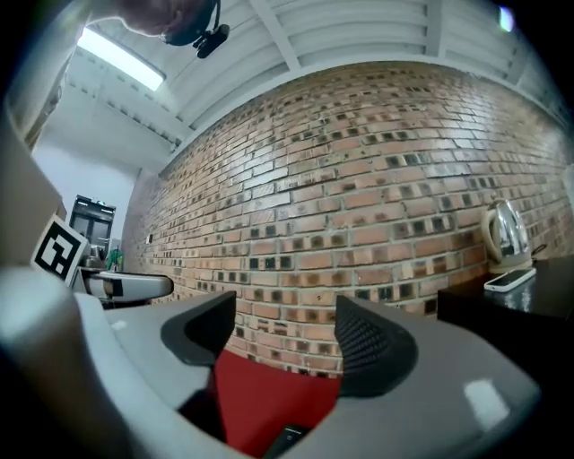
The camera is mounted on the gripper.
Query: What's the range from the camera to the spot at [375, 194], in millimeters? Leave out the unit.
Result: 351
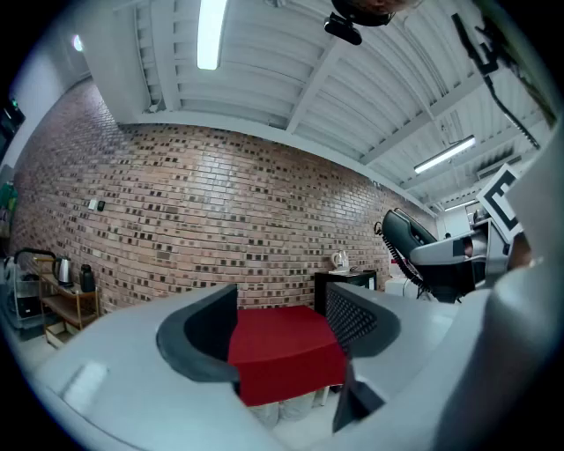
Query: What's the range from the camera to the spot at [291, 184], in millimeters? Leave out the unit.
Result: 1339
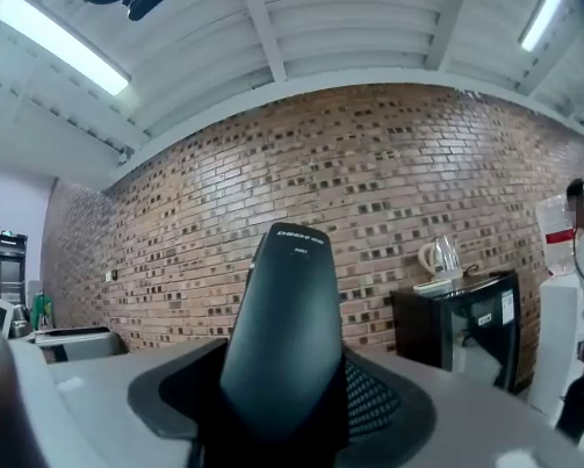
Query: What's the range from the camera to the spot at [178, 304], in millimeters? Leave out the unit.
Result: 982
